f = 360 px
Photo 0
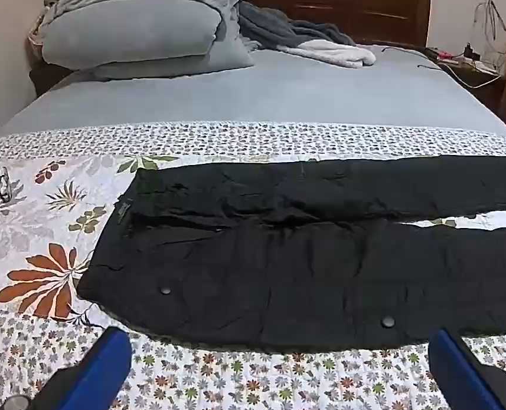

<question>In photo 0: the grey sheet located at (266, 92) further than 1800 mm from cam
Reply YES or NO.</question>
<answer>NO.</answer>
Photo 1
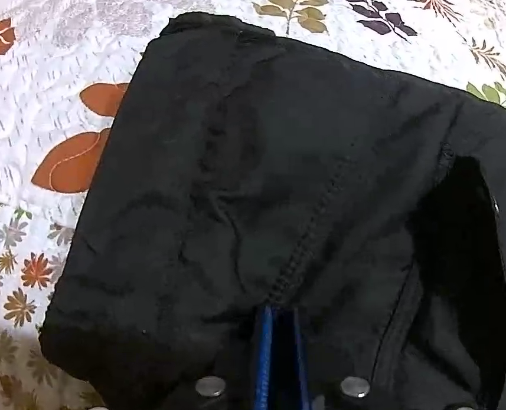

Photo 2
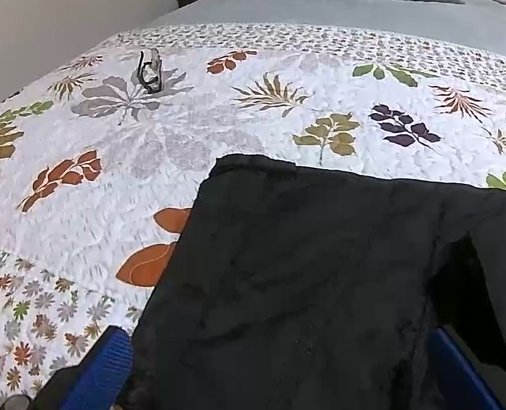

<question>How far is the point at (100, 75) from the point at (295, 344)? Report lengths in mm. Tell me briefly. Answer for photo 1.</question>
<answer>163 mm</answer>
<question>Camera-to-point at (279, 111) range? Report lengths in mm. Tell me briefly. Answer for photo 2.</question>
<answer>I'd say 367 mm.</answer>
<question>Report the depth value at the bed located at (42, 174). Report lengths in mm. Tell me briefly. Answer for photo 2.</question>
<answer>About 294 mm from the camera.</answer>
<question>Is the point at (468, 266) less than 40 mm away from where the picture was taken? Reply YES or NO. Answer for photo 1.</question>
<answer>NO.</answer>
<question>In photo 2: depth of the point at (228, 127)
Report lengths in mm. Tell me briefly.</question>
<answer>Looks like 338 mm.</answer>
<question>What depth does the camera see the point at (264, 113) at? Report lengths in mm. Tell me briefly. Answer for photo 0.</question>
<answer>Estimated at 983 mm.</answer>
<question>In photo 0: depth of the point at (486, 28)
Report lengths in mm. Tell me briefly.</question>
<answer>Estimated at 1826 mm.</answer>
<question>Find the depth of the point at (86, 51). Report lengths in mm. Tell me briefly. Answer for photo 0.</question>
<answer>1168 mm.</answer>
